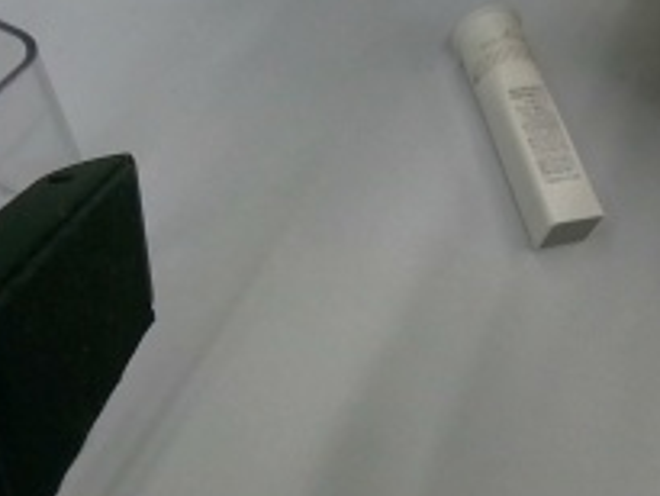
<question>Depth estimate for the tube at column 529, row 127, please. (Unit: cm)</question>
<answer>approx. 22.3 cm</answer>
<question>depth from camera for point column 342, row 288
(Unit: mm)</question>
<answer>approx. 216 mm</answer>
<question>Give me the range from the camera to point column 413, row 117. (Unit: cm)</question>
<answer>approx. 25.0 cm</answer>
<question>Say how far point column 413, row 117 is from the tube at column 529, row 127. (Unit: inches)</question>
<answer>approx. 1.8 in</answer>
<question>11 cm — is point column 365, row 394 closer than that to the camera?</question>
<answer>no</answer>
